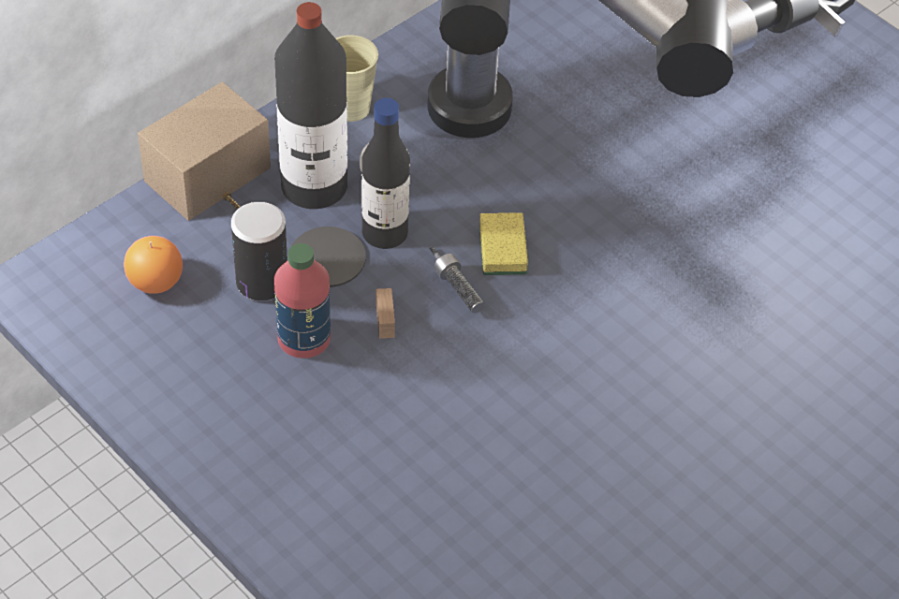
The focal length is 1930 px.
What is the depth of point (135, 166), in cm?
311.4
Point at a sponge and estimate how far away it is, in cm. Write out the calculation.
Pixel: (503, 243)
Endpoints: (481, 245), (524, 242)
Size in the image = √((524 − 481)² + (245 − 242)²) = 43 px
Actual size ≈ 5.5 cm
Distance from the camera = focal length × actual size ÷ size in the image = 1930 × 5.5 ÷ 43 = 246.9 cm
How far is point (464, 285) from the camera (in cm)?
242.0
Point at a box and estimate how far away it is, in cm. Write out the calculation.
Pixel: (204, 150)
Endpoints: (148, 186), (260, 114)
Size in the image = √((260 − 148)² + (186 − 114)²) = 133 px
Actual size ≈ 17.7 cm
Distance from the camera = focal length × actual size ÷ size in the image = 1930 × 17.7 ÷ 133 = 256.8 cm
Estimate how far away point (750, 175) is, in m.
2.587
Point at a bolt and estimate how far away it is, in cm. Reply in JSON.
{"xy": [458, 281], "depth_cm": 242.6}
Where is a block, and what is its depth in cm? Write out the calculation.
Pixel: (385, 313)
Endpoints: (383, 288), (387, 337)
Size in the image = √((387 − 383)² + (337 − 288)²) = 49 px
Actual size ≈ 6.2 cm
Distance from the camera = focal length × actual size ÷ size in the image = 1930 × 6.2 ÷ 49 = 244.2 cm
